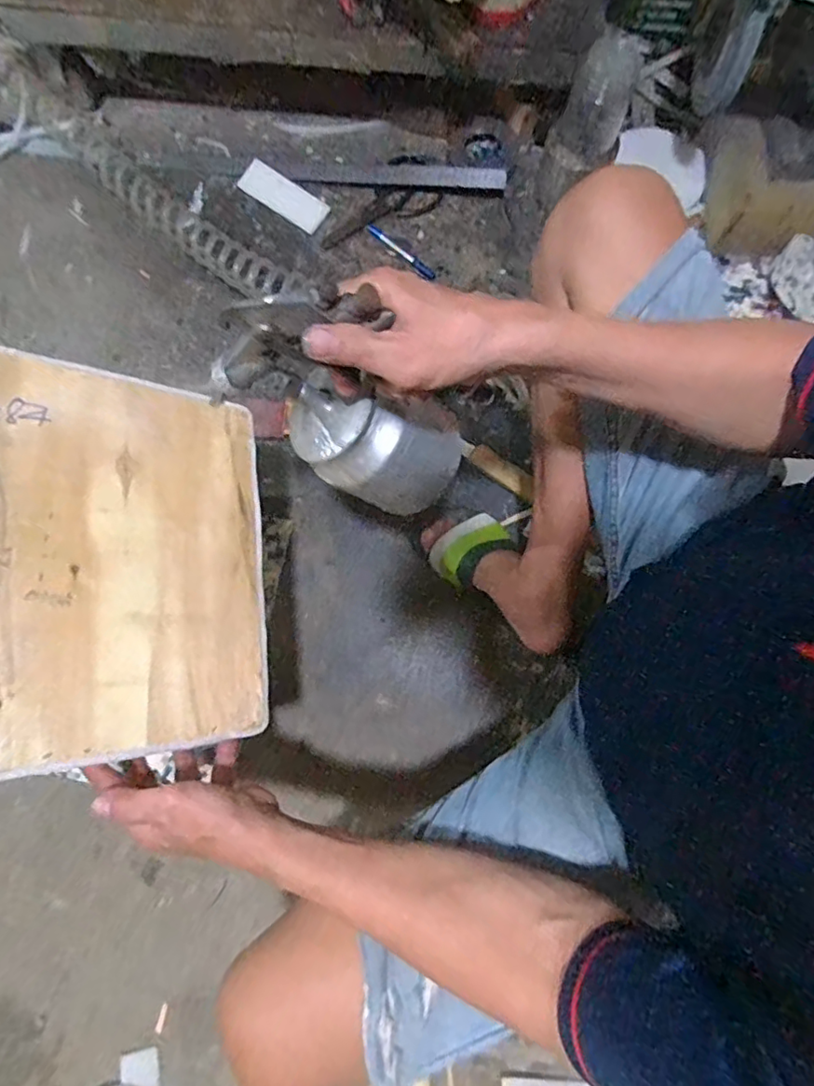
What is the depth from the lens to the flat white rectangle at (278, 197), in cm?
87.8
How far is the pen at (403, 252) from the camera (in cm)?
86.2
